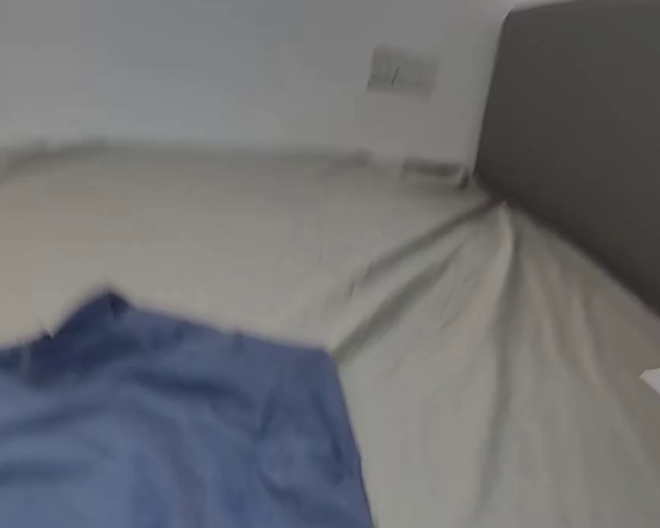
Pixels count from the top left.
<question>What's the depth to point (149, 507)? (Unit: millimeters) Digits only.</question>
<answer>185</answer>
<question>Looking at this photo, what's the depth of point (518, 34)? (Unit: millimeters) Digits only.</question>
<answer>957</answer>
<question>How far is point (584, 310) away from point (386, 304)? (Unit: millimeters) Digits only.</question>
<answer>272</answer>
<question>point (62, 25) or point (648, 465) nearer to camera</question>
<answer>point (648, 465)</answer>
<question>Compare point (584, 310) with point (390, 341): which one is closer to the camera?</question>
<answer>point (390, 341)</answer>
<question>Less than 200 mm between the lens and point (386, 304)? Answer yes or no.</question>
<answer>No.</answer>
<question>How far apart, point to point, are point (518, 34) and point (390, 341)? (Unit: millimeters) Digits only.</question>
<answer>976</answer>
